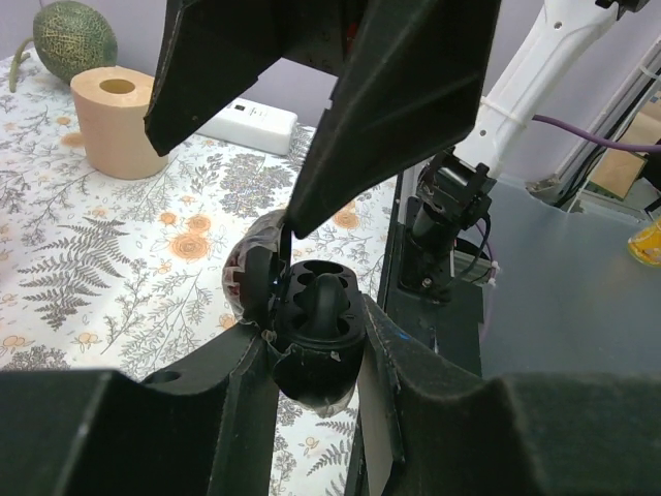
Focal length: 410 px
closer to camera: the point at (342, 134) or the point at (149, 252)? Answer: point at (342, 134)
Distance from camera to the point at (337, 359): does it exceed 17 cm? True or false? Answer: False
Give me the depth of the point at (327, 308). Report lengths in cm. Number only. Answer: 10.4
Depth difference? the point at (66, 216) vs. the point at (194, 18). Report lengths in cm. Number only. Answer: 32.9
